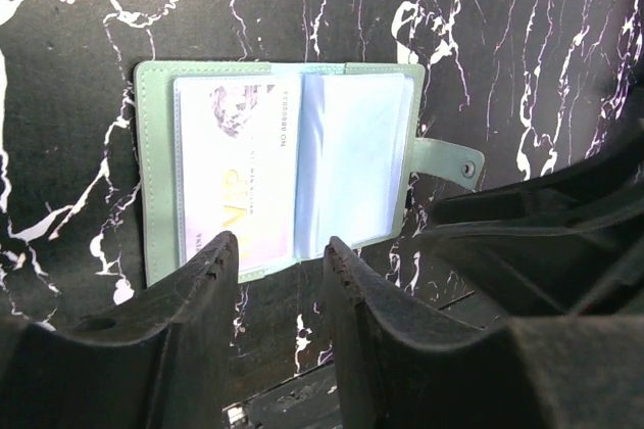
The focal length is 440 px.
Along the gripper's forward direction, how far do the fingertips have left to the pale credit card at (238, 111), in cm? 6.4 cm.
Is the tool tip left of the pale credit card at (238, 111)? No.
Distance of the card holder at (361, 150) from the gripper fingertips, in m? 0.097 m.
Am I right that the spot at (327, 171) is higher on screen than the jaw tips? Yes.
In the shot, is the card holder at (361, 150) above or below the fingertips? Above.
